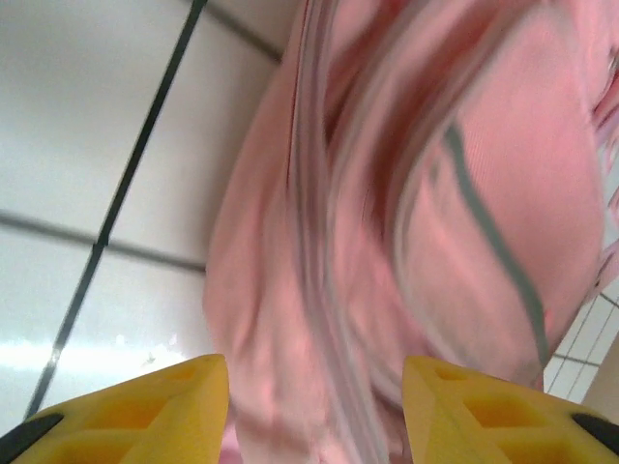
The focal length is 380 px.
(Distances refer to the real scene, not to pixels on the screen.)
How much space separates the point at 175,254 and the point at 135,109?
0.06 meters

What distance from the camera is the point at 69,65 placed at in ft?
0.41

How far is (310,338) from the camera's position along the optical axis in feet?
0.46

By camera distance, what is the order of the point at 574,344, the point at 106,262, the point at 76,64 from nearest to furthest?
the point at 76,64, the point at 106,262, the point at 574,344

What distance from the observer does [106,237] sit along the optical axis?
149mm

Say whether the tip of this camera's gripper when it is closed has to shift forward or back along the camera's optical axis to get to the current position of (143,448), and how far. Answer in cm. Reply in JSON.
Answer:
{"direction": "back", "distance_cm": 3.8}

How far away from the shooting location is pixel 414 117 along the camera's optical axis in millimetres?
154

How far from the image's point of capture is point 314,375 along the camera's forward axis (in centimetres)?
14.2

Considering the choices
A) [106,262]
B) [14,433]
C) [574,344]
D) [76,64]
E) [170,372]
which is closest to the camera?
[14,433]

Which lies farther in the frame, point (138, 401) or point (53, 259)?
point (53, 259)

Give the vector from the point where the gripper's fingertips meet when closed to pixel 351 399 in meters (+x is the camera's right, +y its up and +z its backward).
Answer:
(0.015, -0.028, -0.048)

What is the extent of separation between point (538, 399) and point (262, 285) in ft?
0.32

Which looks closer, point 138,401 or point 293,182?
point 138,401

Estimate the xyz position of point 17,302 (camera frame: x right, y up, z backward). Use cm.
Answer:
(-10.6, -2.5, -13.9)

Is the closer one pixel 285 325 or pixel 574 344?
pixel 285 325

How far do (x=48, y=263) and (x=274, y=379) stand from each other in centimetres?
9.4

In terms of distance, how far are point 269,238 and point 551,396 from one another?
0.10m

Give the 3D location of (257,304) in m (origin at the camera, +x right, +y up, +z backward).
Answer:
(-0.019, -0.027, -0.148)

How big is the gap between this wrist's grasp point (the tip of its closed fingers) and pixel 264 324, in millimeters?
55

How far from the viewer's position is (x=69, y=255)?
5.64 inches

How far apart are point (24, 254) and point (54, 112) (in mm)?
51

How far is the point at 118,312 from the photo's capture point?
160 mm

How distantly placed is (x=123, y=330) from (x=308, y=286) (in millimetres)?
87

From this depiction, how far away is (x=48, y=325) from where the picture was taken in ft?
0.48

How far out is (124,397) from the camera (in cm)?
7.1

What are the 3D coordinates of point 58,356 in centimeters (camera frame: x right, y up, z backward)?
(-10.0, -4.9, -15.2)

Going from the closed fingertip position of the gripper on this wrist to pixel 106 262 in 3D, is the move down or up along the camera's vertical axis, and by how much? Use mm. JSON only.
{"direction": "up", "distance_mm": 23}
